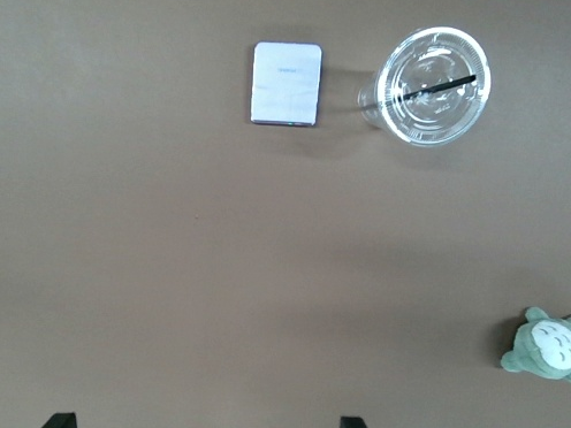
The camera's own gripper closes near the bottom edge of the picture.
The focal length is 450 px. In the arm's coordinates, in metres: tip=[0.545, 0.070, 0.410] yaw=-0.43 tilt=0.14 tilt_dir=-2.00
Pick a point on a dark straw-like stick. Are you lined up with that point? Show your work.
Dark straw-like stick: at (440, 86)
Where the gripper would land: (230, 229)
Offset right in the picture ≈ 0.184 m
Offset up in the picture ≈ 0.149 m
Picture right, in the arm's axes = (cos(yaw), sin(yaw)) = (cos(-0.43), sin(-0.43)) = (0.909, -0.417)
Picture up, in the arm's axes = (-sin(yaw), cos(yaw)) = (0.417, 0.909)
Move = offset right × picture right + offset up × picture up = 0.184 × (0.909, -0.417) + 0.149 × (0.417, 0.909) = (0.229, 0.059) m
Target = tip + move = (0.545, 0.070) + (0.229, 0.059) = (0.774, 0.129) m
Length of the move = √(0.229² + 0.059²) = 0.236 m
Lined up (within 0.02 m)? 0.236 ≥ 0.02, so no
